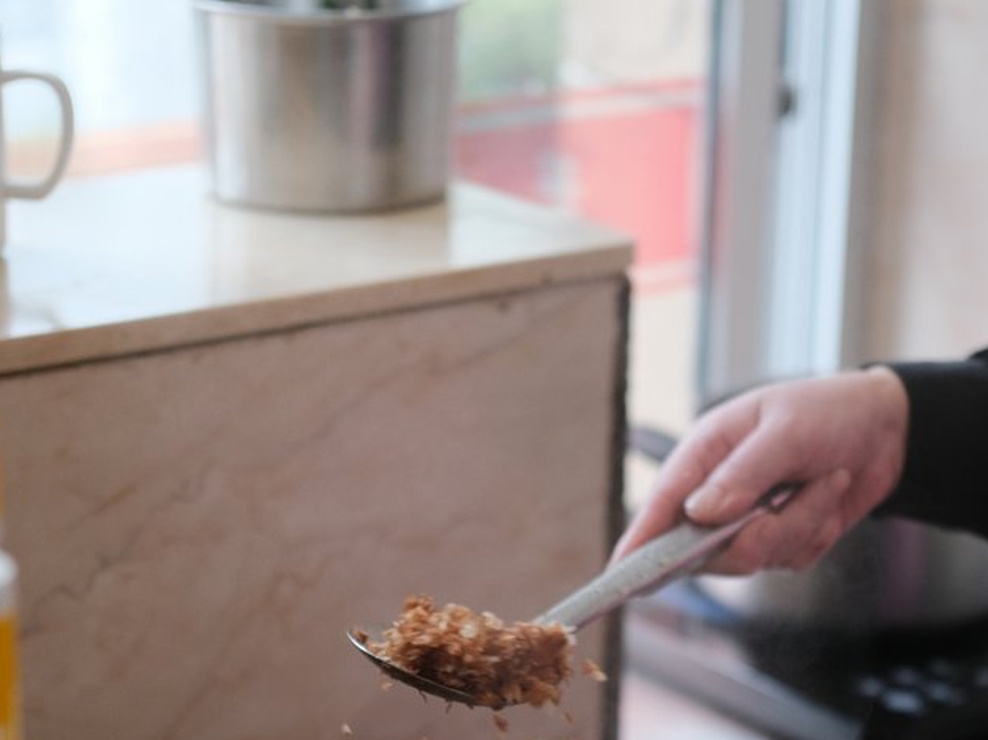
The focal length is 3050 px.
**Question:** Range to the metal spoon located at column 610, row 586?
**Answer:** Roughly 140.9 cm

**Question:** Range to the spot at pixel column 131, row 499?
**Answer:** Roughly 147.7 cm

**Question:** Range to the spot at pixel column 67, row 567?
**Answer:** Roughly 146.7 cm

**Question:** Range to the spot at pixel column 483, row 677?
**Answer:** Roughly 132.0 cm

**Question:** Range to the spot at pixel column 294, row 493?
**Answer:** Roughly 153.1 cm

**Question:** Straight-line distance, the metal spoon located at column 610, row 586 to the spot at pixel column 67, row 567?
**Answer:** Roughly 26.7 cm

